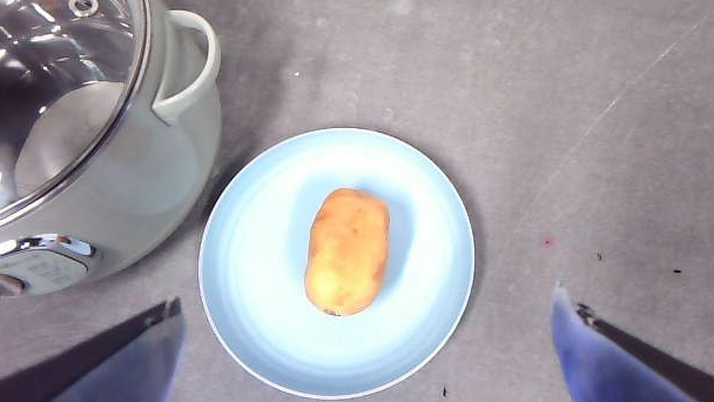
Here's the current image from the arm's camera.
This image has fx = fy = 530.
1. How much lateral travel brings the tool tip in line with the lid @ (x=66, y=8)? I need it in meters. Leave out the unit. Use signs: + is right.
-0.232
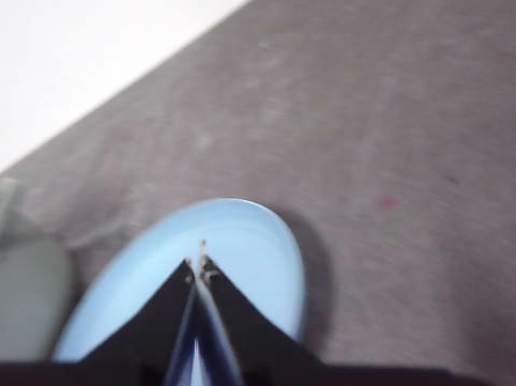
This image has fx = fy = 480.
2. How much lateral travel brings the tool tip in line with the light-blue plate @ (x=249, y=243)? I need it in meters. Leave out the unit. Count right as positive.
0.037
